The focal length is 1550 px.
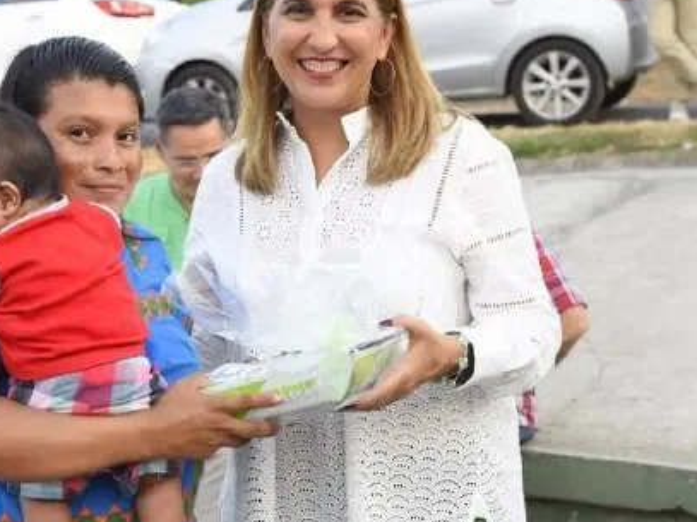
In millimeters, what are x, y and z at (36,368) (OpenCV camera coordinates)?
(-418, 145, 2055)

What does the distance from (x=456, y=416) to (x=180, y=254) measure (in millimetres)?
1791

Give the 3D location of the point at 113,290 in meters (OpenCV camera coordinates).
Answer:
(-0.32, 0.04, 2.09)

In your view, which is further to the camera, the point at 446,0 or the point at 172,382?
the point at 446,0

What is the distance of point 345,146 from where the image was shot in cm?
253

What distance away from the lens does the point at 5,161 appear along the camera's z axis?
2059 mm

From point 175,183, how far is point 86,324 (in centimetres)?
231

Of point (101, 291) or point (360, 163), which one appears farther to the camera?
point (360, 163)

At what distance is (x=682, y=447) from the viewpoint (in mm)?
4187

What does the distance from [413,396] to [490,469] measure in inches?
7.2

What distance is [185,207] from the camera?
4.31 metres

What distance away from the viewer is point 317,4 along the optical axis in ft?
7.95

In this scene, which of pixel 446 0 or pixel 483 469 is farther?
pixel 446 0

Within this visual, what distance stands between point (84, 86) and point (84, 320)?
398 millimetres

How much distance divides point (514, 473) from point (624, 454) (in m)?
1.59

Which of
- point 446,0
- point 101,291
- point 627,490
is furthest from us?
point 446,0

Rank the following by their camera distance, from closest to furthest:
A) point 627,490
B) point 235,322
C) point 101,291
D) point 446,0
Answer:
1. point 101,291
2. point 235,322
3. point 627,490
4. point 446,0

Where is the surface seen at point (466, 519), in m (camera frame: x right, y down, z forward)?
(0.18, 0.40, 2.43)

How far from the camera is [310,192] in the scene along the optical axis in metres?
2.50

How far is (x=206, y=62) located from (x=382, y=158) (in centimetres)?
988

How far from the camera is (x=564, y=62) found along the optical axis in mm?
11355

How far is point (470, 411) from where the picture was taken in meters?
2.47

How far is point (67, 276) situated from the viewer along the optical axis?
2.04 m
